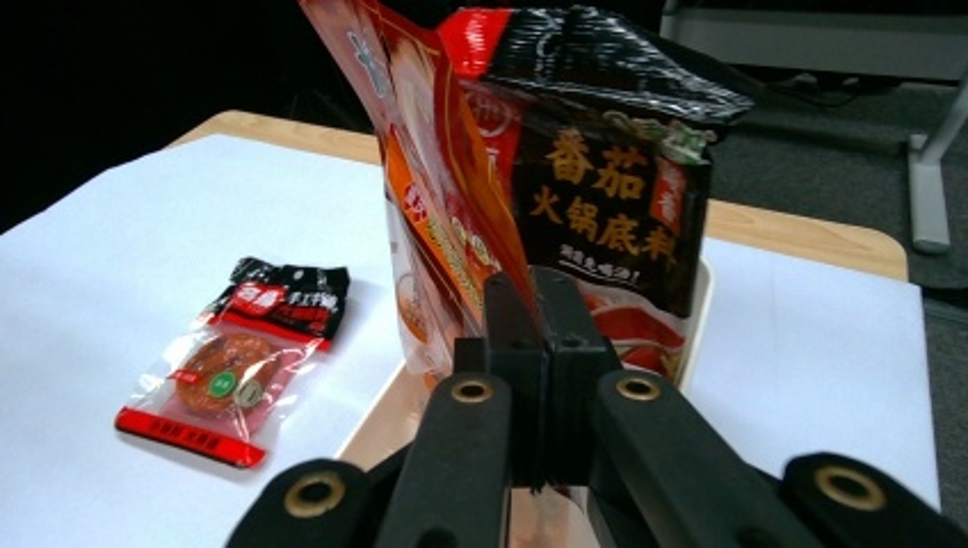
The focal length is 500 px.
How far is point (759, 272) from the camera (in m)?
0.368
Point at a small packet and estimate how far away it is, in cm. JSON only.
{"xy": [206, 405], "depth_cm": 31.3}
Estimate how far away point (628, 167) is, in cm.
18.9
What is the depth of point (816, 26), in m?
1.341
